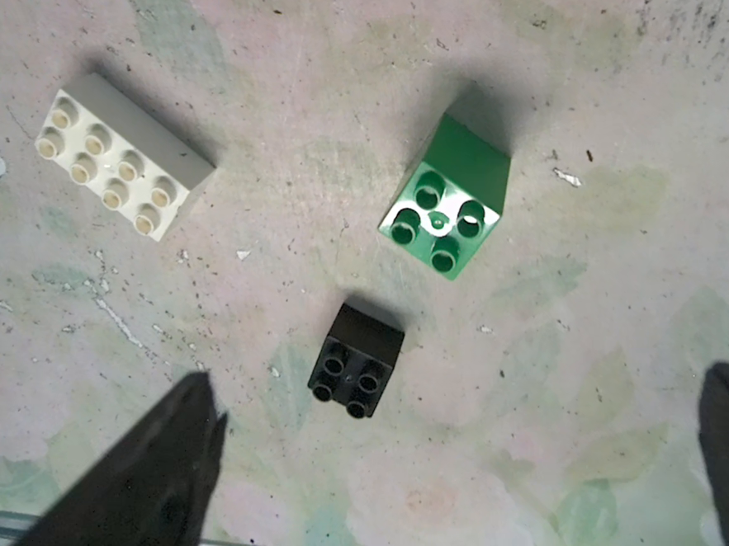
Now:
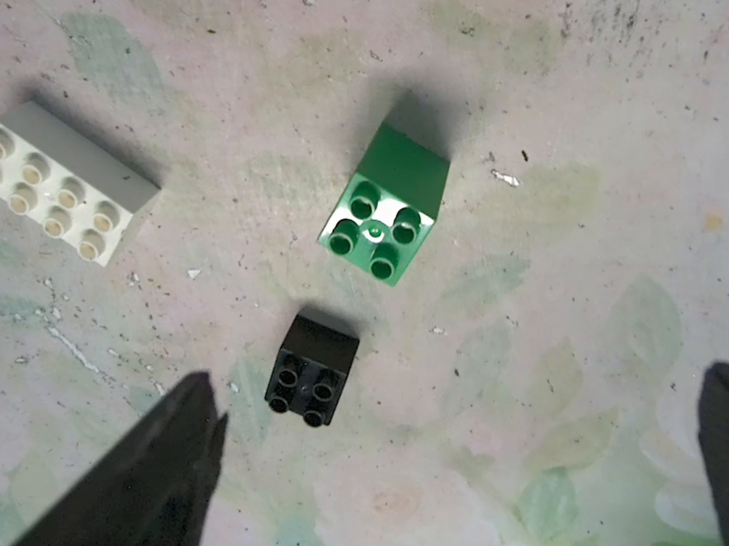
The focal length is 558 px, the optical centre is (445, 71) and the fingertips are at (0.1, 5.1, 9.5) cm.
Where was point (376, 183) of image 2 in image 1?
[442, 174]
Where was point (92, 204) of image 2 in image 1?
[150, 178]
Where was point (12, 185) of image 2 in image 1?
[74, 154]
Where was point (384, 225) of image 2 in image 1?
[447, 217]
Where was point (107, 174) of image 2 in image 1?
[165, 149]
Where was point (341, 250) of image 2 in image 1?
[402, 240]
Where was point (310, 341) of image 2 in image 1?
[357, 330]
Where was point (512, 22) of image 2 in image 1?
[586, 17]
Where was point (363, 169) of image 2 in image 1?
[427, 159]
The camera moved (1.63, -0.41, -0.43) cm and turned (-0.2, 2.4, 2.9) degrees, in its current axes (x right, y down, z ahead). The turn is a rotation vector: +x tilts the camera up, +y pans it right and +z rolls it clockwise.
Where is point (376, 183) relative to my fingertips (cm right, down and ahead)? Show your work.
In image 1: (442, 174)
Lens distortion: small
Corrected for the turn = (442, 174) rotated by (0.2, -2.4, -2.9) degrees = (424, 173)
Shift in x = 424 − 376 = 48 px
Pixels from centre = 424 − 445 = -21 px
Depth = (focal length × move right − pixels from centre × move ahead) / shift = (558 × 1.63 − (-21) × (-0.43)) / 48 = (909.54 − 9.03) / 48 = 900.51 / 48 = 18.8 cm
Right of the camera ≈ -2.3 cm
Down from the camera ≈ 3.5 cm
Offset = (right, down, depth) − fingertips = (-2.3, 3.5, 18.8) − (0.1, 5.1, 9.5) = (-2.4, -1.6, 9.3) cm
If I closed now, would that point be between the fingertips? no
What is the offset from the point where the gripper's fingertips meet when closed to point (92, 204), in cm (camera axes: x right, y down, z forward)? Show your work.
In image 1: (150, 178)
Lens distortion: small
Corrected for the turn = (150, 178) rotated by (0.2, -2.4, -2.9) degrees = (126, 194)
Shift in x = 126 − 92 = 34 px
Pixels from centre = 126 − 445 = -319 px
Depth = (focal length × move right − pixels from centre × move ahead) / shift = (558 × 1.63 − (-319) × (-0.43)) / 34 = (909.54 − 137.17) / 34 = 772.37 / 34 = 22.7 cm
Right of the camera ≈ -14.4 cm
Down from the camera ≈ 5.0 cm
Offset = (right, down, depth) − fingertips = (-14.4, 5.0, 22.7) − (0.1, 5.1, 9.5) = (-14.5, -0.1, 13.2) cm
If I closed now, would that point be between the fingertips? no
